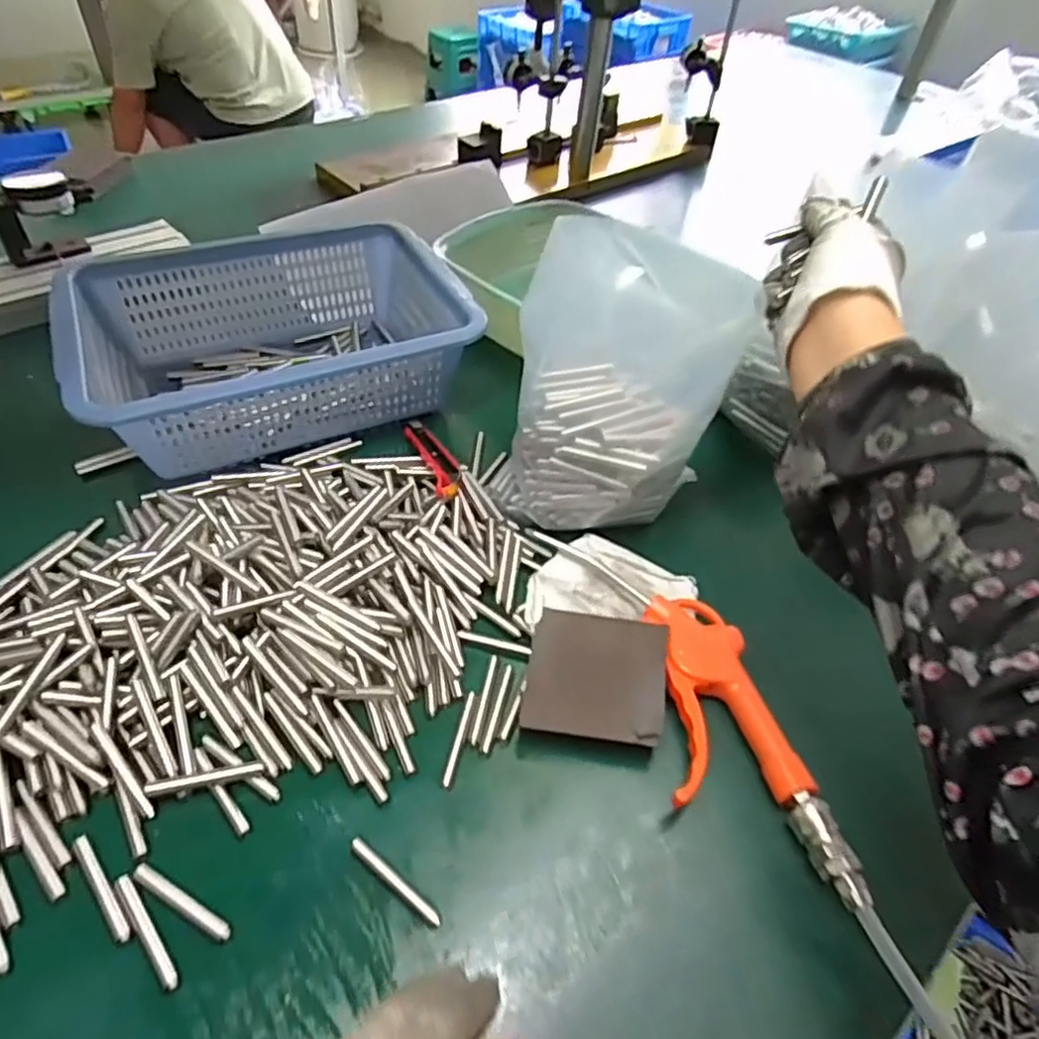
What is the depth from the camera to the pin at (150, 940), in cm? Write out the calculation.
Edge pixels: (118, 877), (175, 989)
Physical span across the line of sight ≈ 5.8 cm
Span in pixels = √((175 - 118)² + (989 - 877)²) = 126 px
Focal length ≈ 650 px
Distance from the camera = focal length × physical span / span in pixels = 650 × 5.8 / 126 = 29.9 cm
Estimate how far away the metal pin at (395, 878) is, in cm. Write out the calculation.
Edge pixels: (351, 840), (440, 925)
Physical span across the line of sight ≈ 6.2 cm
Span in pixels = √((440 - 351)² + (925 - 840)²) = 123 px
Distance from the camera = focal length × physical span / span in pixels = 650 × 6.2 / 123 = 32.8 cm
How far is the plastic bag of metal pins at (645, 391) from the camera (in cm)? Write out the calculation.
Edge pixels: (665, 237), (552, 531)
Physical span across the line of sight ≈ 21.9 cm
Span in pixels = √((665 - 552)² + (531 - 237)²) = 315 px
Distance from the camera = focal length × physical span / span in pixels = 650 × 21.9 / 315 = 45.2 cm
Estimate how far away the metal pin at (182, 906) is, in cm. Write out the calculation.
Edge pixels: (135, 868), (230, 938)
Physical span across the line of sight ≈ 5.6 cm
Span in pixels = √((230 - 135)² + (938 - 868)²) = 118 px
Distance from the camera = focal length × physical span / span in pixels = 650 × 5.6 / 118 = 30.8 cm
